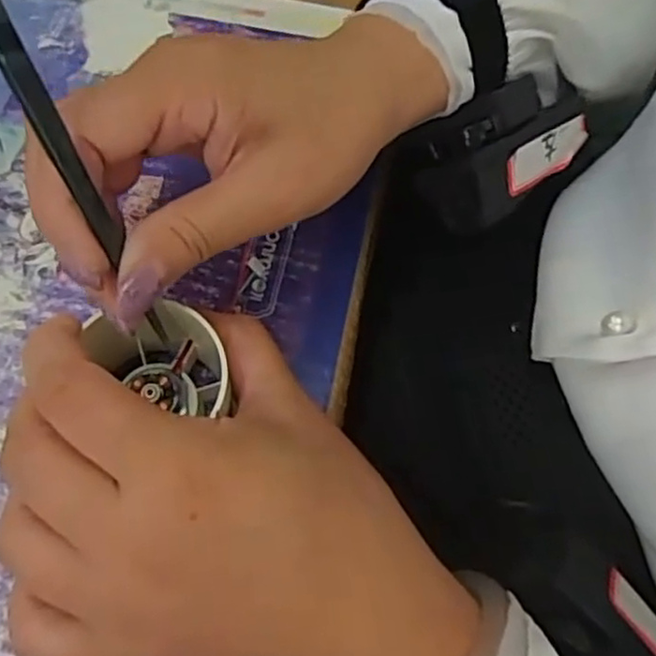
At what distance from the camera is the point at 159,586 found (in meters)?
0.188

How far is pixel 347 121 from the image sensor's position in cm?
21.0

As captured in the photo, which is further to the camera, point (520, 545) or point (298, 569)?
point (520, 545)

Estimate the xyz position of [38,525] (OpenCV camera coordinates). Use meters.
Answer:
(-0.079, 0.053, 0.196)

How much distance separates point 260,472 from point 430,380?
5.62 inches

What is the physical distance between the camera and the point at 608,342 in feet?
0.754

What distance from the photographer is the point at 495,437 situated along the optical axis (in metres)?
0.312

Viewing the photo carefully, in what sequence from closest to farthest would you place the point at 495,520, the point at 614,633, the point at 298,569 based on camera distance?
1. the point at 298,569
2. the point at 614,633
3. the point at 495,520

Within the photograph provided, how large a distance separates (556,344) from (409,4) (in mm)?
126

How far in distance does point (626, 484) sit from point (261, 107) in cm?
15.6

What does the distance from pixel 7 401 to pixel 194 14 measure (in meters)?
0.201

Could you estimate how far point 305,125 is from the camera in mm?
199

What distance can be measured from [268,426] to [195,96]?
95 millimetres

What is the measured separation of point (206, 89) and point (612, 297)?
0.465 feet

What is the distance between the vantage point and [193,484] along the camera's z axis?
184 millimetres

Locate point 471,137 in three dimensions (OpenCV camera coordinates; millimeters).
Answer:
(51, -69, 258)

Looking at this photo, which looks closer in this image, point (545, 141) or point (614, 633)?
point (614, 633)

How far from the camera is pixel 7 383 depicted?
10.03 inches

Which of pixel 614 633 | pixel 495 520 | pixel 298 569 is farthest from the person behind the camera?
pixel 495 520

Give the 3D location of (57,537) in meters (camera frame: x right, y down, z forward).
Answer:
(-0.073, 0.056, 0.194)

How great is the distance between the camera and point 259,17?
329mm

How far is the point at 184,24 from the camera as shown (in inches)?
12.78

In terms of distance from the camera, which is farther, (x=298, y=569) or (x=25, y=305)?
(x=25, y=305)
